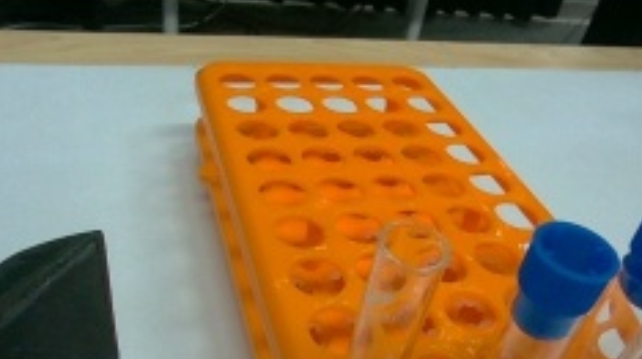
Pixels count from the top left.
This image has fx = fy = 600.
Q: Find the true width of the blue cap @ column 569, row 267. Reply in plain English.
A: The blue cap @ column 569, row 267 has a width of 1.4 centimetres.
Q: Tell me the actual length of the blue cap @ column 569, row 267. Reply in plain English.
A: From one end to the other, the blue cap @ column 569, row 267 is roughly 2.3 centimetres.
